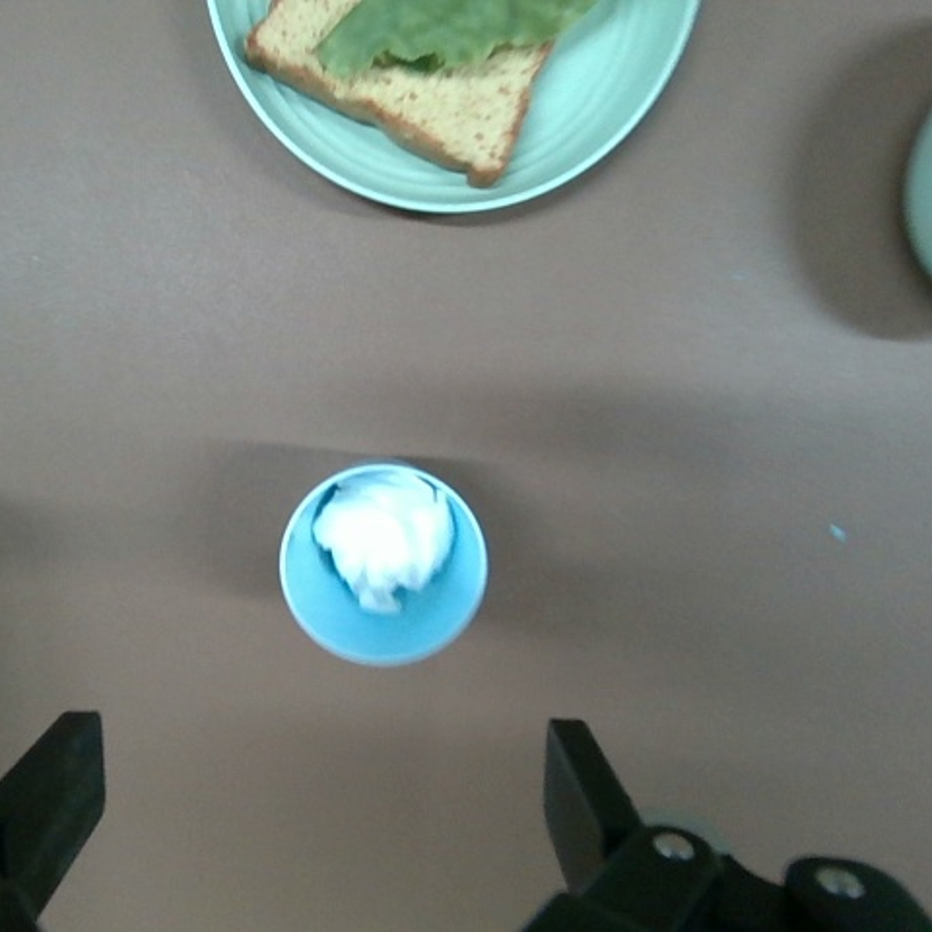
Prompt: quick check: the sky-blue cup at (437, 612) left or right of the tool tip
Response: Right, judging by the image.

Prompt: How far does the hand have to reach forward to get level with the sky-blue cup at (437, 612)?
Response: That'd be 0.14 meters.

